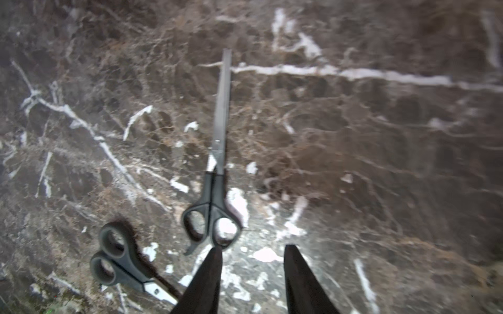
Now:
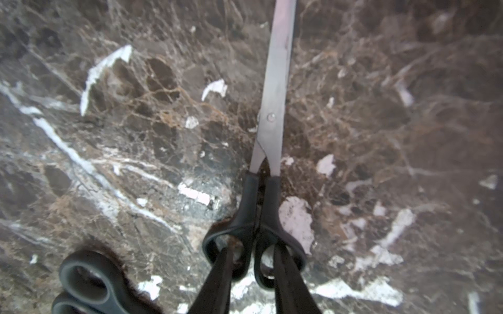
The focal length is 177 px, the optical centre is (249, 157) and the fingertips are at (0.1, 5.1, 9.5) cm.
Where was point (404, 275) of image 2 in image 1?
[309, 245]
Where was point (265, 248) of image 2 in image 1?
[215, 220]
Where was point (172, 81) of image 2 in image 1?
[170, 122]
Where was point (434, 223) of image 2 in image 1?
[320, 206]
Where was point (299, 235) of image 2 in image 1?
[239, 213]
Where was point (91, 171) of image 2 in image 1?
[125, 172]
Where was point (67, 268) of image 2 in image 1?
[103, 232]
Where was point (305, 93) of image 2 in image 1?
[237, 128]
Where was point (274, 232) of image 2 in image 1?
[219, 209]
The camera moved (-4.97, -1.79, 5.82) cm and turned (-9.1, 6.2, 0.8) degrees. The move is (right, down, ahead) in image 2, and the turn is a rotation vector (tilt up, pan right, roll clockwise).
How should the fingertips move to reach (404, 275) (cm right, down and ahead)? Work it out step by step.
Match in image 1: (309, 245)
Lens distortion: small
Without the rotation = (309, 245) rotated by (9.1, -6.2, -0.8) degrees = (286, 210)
Disparity in x = 286 − 404 = -118 px
Pixels from centre = 286 − 249 = 37 px
Depth = (focal length × move right − pixels from centre × move ahead) ÷ disparity = (177 × (-4.97) − 37 × 5.82) ÷ (-118) = (-879.69 − 215.34) ÷ (-118) = -1095.03 ÷ (-118) = 9.3 cm
Right of the camera ≈ 8.2 cm
Down from the camera ≈ 5.9 cm
Offset = (right, down, depth) − fingertips = (8.2, 5.9, 9.3) − (0.1, 5.1, 9.5) = (8.1, 0.8, -0.2) cm
Between the fingers? no
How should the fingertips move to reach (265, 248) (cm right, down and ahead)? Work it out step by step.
Match in image 1: (215, 220)
Lens distortion: small
Without the rotation = (215, 220) rotated by (9.1, -6.2, -0.8) degrees = (197, 192)
Disparity in x = 197 − 265 = -68 px
Pixels from centre = 197 − 249 = -52 px
Depth = (focal length × move right − pixels from centre × move ahead) ÷ disparity = (177 × (-4.97) − (-52) × 5.82) ÷ (-68) = (-879.69 − (-302.64)) ÷ (-68) = -577.05 ÷ (-68) = 8.5 cm
Right of the camera ≈ 0.8 cm
Down from the camera ≈ 4.1 cm
Offset = (right, down, depth) − fingertips = (0.8, 4.1, 8.5) − (0.1, 5.1, 9.5) = (0.7, -1.0, -1.0) cm
Between the fingers? maybe
